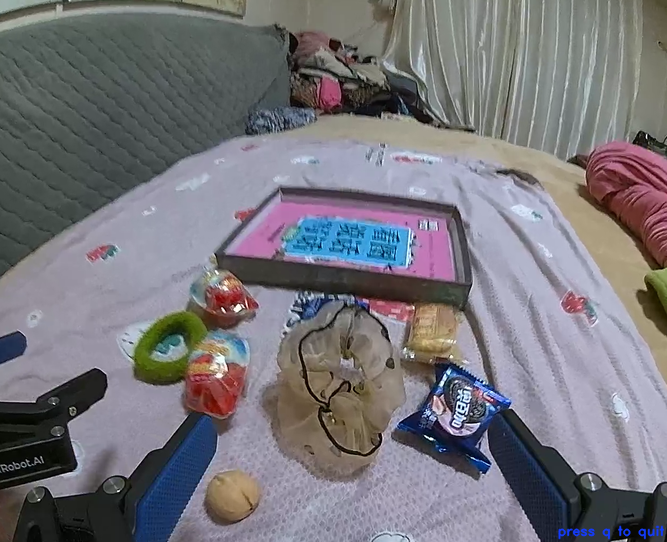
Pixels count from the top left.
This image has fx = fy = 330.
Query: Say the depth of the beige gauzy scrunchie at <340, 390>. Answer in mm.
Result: The beige gauzy scrunchie at <340, 390> sits about 201 millimetres away.
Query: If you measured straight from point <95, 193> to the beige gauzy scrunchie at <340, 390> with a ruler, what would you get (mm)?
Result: Looks like 784 millimetres.
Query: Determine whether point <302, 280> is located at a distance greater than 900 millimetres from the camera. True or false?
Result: false
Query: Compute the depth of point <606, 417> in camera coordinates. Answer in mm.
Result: Roughly 191 millimetres from the viewpoint.
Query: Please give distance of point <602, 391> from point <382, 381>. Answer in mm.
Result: Somewhere around 226 millimetres.
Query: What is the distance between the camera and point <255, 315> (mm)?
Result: Close to 327 millimetres.
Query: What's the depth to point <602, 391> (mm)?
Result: That's 215 millimetres.
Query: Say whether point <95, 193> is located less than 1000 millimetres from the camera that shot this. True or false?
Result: true
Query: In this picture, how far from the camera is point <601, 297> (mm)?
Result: The camera is 351 millimetres from point <601, 297>.
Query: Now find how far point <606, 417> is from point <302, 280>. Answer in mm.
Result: Around 346 millimetres.
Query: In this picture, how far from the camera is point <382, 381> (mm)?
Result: 205 millimetres from the camera.
